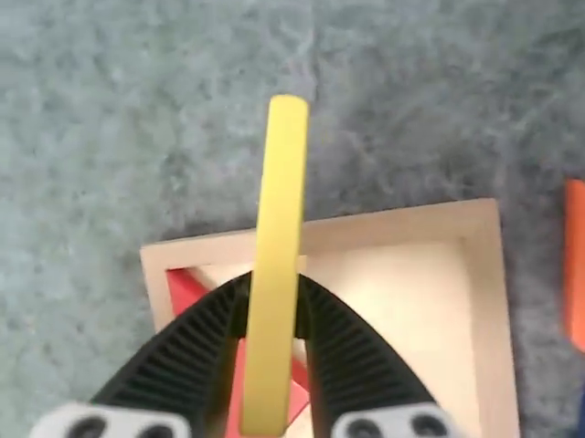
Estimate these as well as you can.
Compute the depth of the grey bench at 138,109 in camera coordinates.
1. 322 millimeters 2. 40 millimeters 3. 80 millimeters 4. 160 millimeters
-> 4.
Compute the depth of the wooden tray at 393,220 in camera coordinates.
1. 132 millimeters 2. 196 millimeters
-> 1.
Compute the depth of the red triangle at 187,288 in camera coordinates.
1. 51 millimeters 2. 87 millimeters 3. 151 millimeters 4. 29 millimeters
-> 3.
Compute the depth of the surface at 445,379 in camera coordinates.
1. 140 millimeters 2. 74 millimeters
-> 1.
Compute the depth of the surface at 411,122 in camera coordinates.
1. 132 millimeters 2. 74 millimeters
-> 1.
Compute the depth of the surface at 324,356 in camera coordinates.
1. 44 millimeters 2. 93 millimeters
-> 2.
